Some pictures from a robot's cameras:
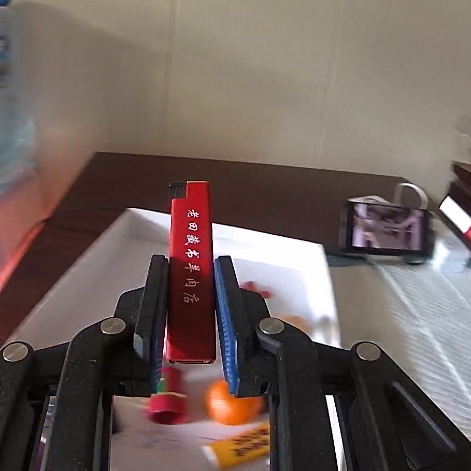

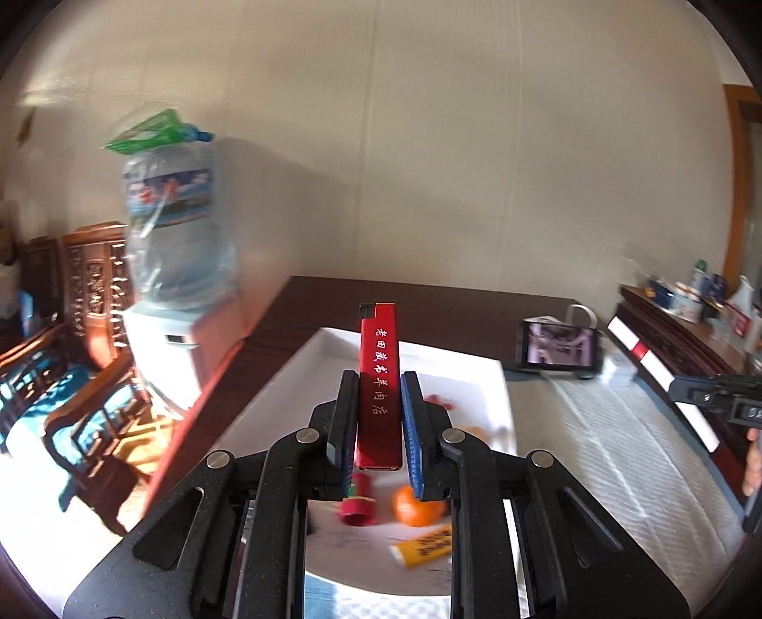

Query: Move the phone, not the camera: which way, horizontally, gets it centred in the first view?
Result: left
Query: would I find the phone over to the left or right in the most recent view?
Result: right
